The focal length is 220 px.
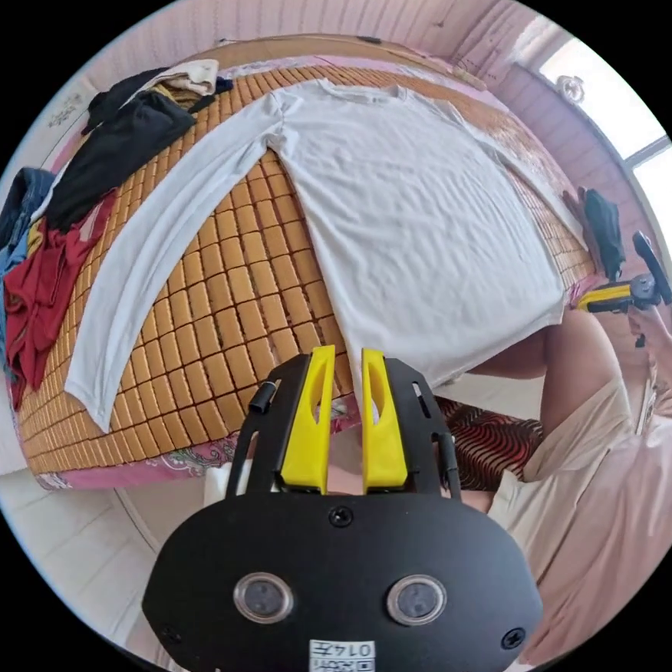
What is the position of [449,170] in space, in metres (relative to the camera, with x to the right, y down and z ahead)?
(0.197, -0.301, 0.286)

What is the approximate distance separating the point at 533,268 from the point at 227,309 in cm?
49.1

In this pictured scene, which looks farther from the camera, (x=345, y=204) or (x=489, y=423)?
(x=489, y=423)

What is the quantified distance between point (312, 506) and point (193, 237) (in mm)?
291

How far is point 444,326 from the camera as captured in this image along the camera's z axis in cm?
23.8

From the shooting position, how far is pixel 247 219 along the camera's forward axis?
22.8cm

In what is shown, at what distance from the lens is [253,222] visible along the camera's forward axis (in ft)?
0.752

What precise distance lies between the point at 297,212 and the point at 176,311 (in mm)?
182

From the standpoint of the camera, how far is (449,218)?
265 millimetres

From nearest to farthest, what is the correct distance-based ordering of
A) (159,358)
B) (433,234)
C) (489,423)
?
(159,358) < (433,234) < (489,423)

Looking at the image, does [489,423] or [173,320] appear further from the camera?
[489,423]

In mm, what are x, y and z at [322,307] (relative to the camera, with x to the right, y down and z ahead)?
(-14, -30, 227)

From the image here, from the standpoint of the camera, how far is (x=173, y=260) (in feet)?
0.686

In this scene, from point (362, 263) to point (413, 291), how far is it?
0.220ft

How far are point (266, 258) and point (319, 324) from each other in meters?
0.095

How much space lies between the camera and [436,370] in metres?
0.237

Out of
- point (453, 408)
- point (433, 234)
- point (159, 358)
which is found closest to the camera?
point (159, 358)

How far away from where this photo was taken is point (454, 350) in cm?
23.8

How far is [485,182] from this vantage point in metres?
0.297

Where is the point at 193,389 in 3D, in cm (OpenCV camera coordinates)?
(-15.1, 5.4, 19.6)

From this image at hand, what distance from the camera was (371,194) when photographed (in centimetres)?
25.1

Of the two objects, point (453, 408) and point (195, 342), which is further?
point (453, 408)

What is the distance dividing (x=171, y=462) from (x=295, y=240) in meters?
0.301
